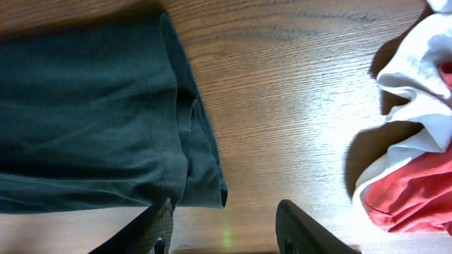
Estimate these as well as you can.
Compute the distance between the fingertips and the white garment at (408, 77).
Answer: 0.150 m.
